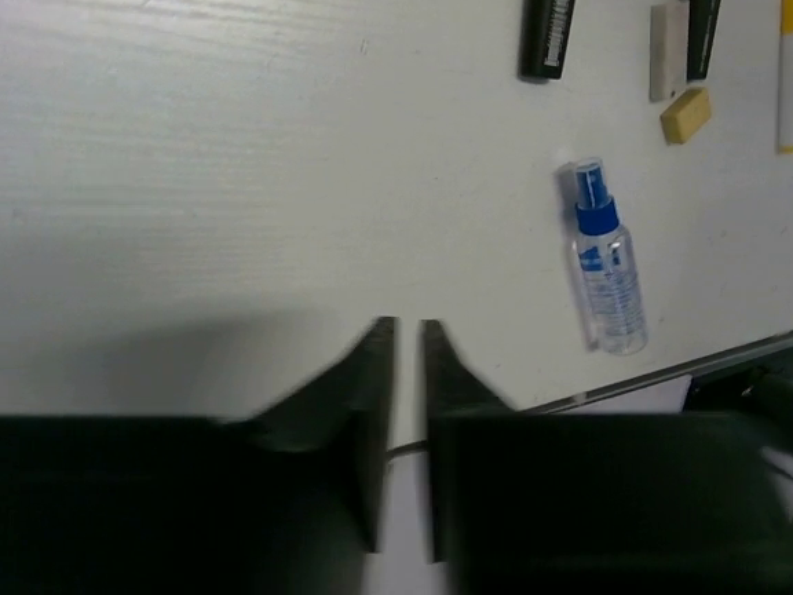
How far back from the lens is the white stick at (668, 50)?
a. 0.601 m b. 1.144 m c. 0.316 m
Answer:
c
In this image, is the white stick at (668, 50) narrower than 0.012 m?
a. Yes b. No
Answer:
b
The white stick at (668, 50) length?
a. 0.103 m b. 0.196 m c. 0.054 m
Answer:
c
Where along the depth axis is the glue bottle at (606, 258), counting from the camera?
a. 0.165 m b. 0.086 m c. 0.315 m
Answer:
c
